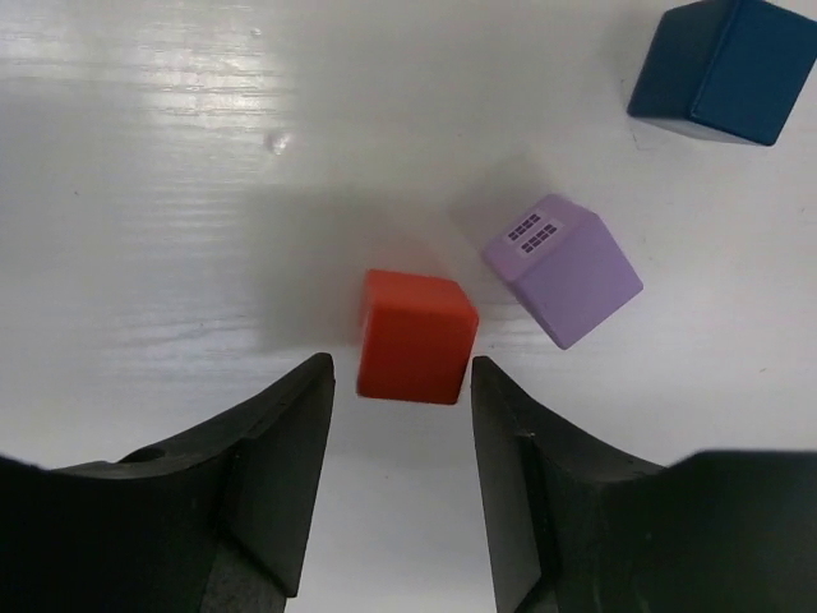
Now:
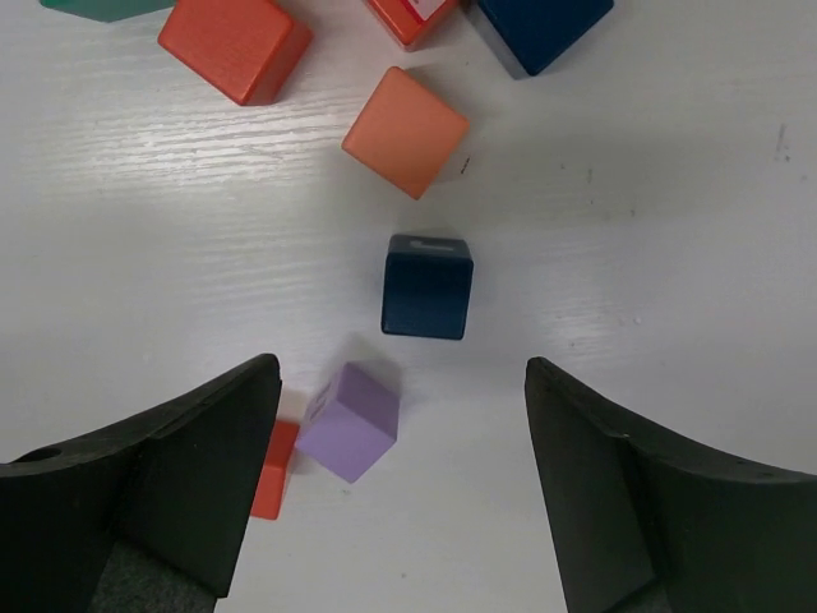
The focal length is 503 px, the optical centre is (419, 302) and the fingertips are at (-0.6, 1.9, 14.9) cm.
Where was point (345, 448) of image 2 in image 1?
[580, 293]
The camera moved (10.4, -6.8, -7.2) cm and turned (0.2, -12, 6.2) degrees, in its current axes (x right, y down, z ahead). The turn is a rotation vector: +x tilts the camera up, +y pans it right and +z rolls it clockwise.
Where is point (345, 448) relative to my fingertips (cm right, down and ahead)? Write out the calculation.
Same point in image 1: (580, 293)
Lens distortion: small
Without the rotation = (580, 293) rotated by (-0.2, 12, -6.2) degrees = (704, 269)
Shift in x = 704 - 345 = 359 px
Pixels from centre = 704 - 419 = 285 px
Depth = (focal length * move right - pixels from centre * move ahead) / shift = (503 * 10.4 - 285 * (-7.2)) / 359 = (5231.2 - (-2052)) / 359 = 7283.2 / 359 = 20.3 cm
Right of the camera = (x - centre x) * depth / focal length = (345 - 419) * 20.3 / 503 = -3.0 cm
Down from the camera = (y - centre y) * depth / focal length = (448 - 302) * 20.3 / 503 = 5.9 cm
Offset = (right, down, depth) - fingertips = (-3.0, 5.9, 20.3) - (-0.6, 1.9, 14.9) = (-2.4, 4.0, 5.4) cm
Would the fingertips close on that exact spot? no
